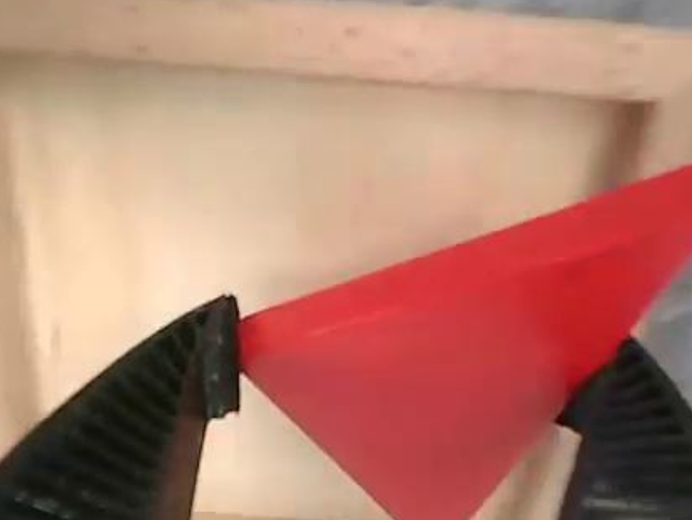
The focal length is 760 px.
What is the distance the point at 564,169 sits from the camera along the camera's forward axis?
13.4 cm

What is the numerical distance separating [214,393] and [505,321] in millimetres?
42

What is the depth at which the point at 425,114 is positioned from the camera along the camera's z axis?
0.127 m

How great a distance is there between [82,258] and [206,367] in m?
0.039

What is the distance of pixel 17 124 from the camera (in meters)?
0.120

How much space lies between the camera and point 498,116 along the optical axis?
0.128m

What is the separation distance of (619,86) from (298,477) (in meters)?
0.097

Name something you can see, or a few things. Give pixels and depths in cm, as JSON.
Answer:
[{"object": "large red triangle", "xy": [463, 338], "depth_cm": 10.6}, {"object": "square wooden tray", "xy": [263, 37], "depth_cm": 11.4}]

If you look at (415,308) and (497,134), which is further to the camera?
(497,134)

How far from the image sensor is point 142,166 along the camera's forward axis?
0.126m

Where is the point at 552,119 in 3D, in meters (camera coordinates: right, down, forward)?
(0.034, -0.024, 0.128)

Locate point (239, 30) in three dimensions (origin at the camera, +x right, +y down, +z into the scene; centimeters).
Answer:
(-1.6, -3.5, 11.3)

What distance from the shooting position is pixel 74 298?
0.451ft

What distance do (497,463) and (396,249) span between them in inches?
1.55

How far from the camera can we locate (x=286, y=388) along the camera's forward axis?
111 millimetres

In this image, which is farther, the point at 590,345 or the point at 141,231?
the point at 141,231

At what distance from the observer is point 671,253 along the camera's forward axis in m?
0.100
